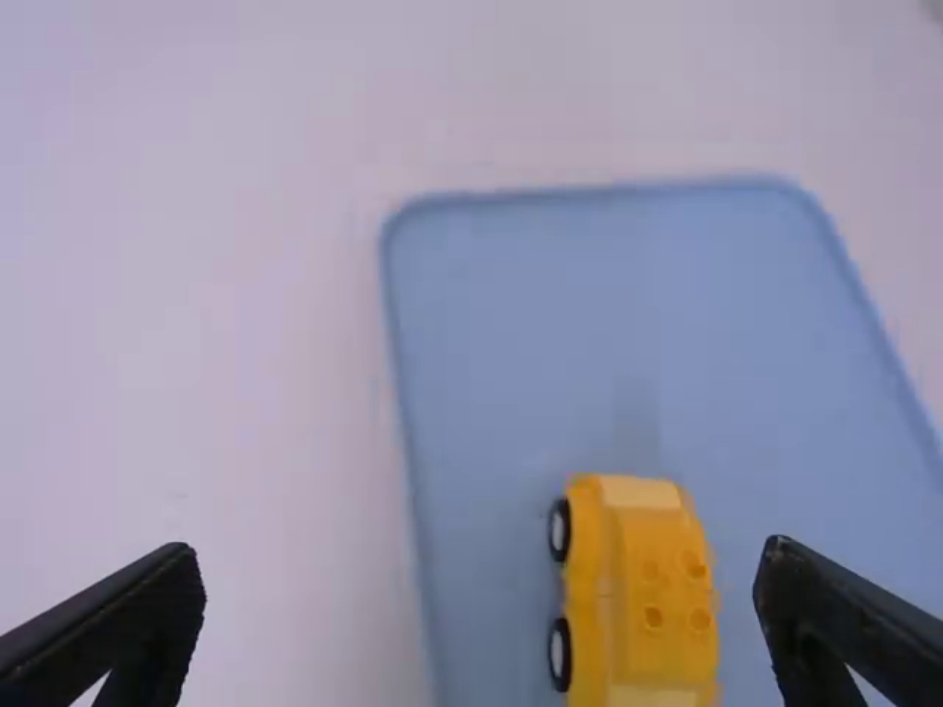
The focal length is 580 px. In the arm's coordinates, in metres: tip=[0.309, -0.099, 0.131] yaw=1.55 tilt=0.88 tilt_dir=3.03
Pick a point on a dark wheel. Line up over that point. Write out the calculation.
Dark wheel: at (557, 641)
Going straight down, the gripper lands at: (436, 601)
Offset right in the image ≈ 0.049 m
Offset up in the image ≈ -0.016 m
Image right, in the arm's axes = (cos(yaw), sin(yaw)) = (cos(1.55), sin(1.55)) = (0.021, 1.000)
Image up, in the arm's axes = (-sin(yaw), cos(yaw)) = (-1.000, 0.021)
Move = offset right × image right + offset up × image up = 0.049 × (0.021, 1.000) + (-0.016) × (-1.000, 0.021) = (0.017, 0.049) m
Goal = tip + move = (0.309, -0.099) + (0.017, 0.049) = (0.326, -0.050) m
Distance to move = √(0.017² + 0.049²) = 0.052 m
Lined up already (within 0.02 m)? 0.052 ≥ 0.02, so no
